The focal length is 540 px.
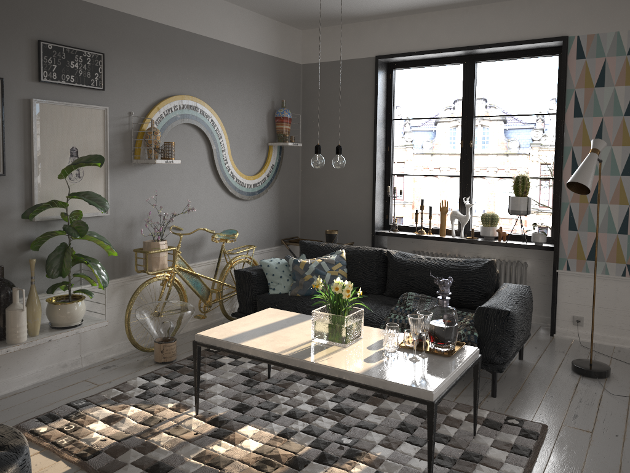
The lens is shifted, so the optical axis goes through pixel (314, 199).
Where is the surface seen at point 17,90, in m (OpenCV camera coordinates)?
(-1.90, -0.69, 3.48)

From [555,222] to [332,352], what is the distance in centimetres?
286

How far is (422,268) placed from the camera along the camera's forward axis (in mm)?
4316

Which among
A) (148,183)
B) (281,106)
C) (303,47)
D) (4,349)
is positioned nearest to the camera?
(4,349)

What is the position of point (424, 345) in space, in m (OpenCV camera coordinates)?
(0.57, 0.76, 2.83)

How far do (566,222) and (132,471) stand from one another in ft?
12.9

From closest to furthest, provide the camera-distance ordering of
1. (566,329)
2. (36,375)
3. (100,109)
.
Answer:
(36,375) < (100,109) < (566,329)

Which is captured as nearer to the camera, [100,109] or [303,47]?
[100,109]

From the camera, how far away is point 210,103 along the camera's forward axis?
16.3ft

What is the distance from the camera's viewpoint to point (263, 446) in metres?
2.85

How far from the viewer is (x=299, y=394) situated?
138 inches

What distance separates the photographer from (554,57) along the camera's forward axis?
33.1 metres

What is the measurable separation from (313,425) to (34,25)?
10.0 feet

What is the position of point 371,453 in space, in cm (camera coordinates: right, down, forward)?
(29, 130, 279)

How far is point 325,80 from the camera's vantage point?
601cm

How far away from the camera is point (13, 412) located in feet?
10.6

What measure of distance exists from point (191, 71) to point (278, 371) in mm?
2633

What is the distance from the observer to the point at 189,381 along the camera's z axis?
3.67m

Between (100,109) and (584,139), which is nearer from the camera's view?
(100,109)

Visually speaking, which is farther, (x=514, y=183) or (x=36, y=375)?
(x=514, y=183)

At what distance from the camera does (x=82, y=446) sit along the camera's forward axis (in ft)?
9.26

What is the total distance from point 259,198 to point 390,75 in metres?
1.91

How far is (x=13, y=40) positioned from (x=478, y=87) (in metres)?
35.2
